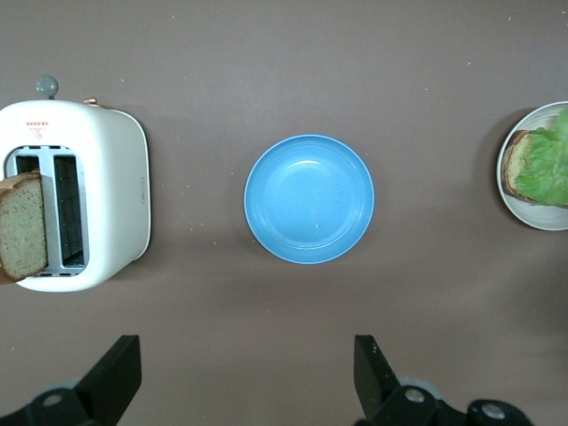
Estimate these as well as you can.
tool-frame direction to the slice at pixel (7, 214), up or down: Up.
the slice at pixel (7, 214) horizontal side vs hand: Left.
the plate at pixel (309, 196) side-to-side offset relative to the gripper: Right 68 mm.
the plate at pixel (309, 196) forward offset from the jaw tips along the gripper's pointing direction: 407 mm.
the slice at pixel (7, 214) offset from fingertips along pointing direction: 193 mm.
